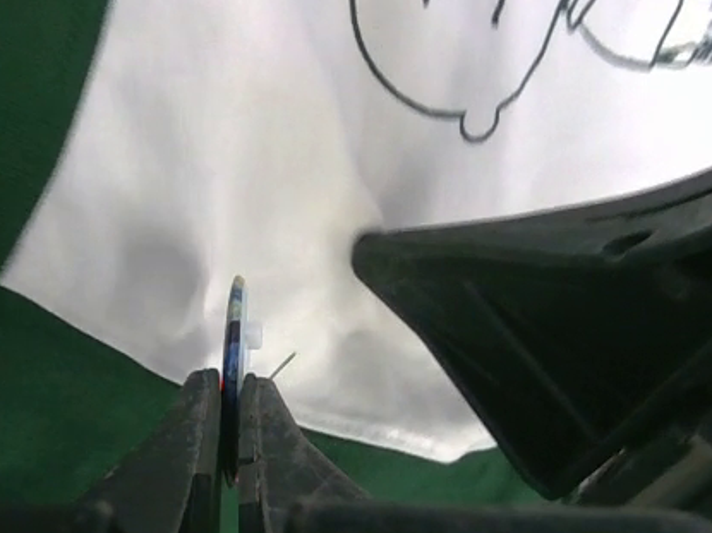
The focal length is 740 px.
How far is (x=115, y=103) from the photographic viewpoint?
0.480 ft

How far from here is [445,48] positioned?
20.8 centimetres

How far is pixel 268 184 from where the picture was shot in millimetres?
176

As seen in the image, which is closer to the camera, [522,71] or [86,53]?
[86,53]

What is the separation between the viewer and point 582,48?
248 millimetres

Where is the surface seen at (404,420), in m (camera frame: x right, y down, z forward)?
(0.013, 0.045, 0.219)

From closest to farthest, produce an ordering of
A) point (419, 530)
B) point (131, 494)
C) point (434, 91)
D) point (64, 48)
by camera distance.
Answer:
1. point (419, 530)
2. point (131, 494)
3. point (64, 48)
4. point (434, 91)

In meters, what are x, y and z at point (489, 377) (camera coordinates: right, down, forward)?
(0.032, 0.028, 0.191)

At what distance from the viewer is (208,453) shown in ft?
0.345

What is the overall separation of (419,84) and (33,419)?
130 mm

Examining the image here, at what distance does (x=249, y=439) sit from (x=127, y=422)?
0.235 feet

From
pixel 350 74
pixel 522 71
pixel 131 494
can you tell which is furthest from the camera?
pixel 522 71

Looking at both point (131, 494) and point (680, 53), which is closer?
point (131, 494)

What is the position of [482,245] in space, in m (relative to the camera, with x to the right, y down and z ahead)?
(0.029, -0.005, 0.179)

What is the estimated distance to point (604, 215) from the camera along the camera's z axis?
0.172 meters

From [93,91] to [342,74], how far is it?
0.065 meters

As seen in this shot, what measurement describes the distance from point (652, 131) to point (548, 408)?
14.5 centimetres

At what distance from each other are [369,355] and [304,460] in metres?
0.109

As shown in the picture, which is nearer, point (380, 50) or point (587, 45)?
point (380, 50)

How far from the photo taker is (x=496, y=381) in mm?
190

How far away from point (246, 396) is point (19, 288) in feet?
0.176

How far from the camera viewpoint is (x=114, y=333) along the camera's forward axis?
0.157 m

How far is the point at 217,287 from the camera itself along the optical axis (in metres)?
0.173
